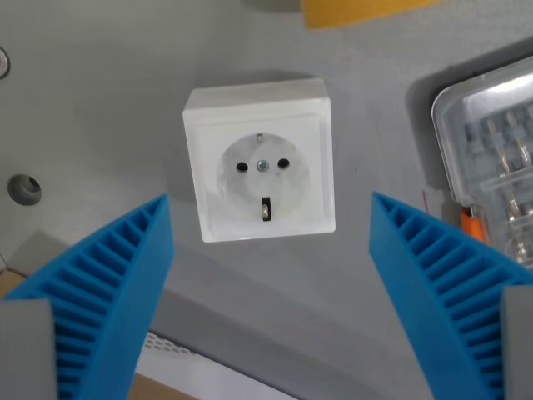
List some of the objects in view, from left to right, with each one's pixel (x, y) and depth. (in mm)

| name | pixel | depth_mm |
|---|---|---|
| white perforated panel | [152, 343] | 291 |
| white power socket | [261, 155] | 223 |
| orange plastic part | [472, 226] | 256 |
| clear plastic case | [484, 124] | 235 |

